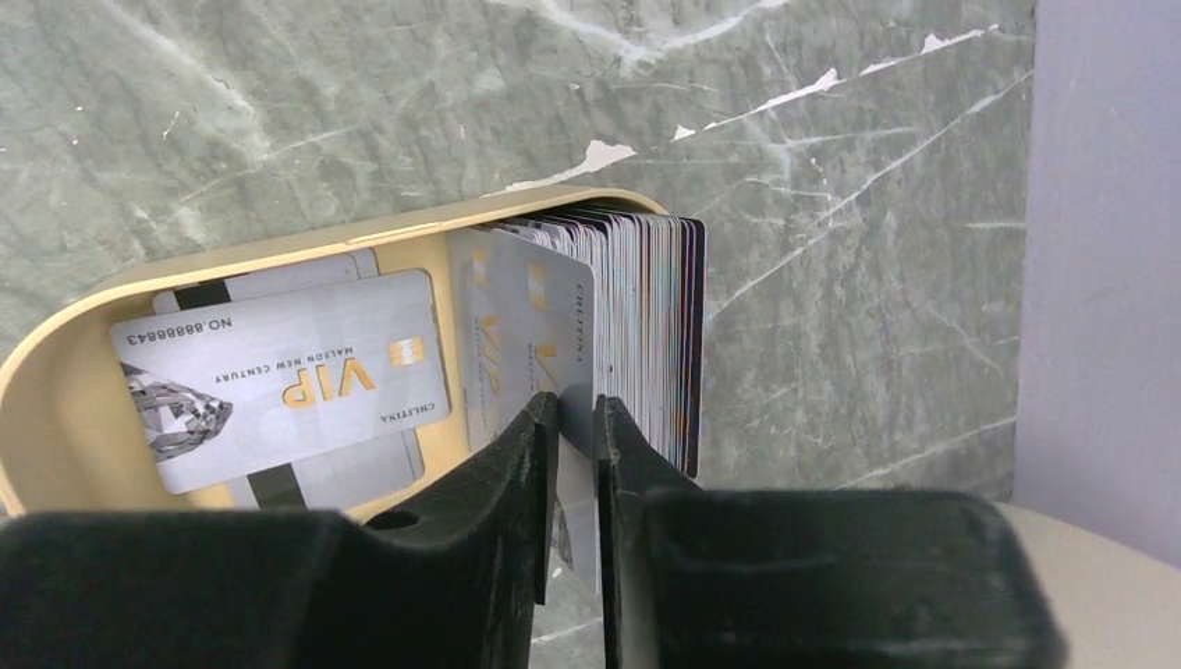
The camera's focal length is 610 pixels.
(1) Does the silvery VIP credit card seen at (288,375) fit in 8 cm of space side to side? Answer in JSON.
Solution: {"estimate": true}
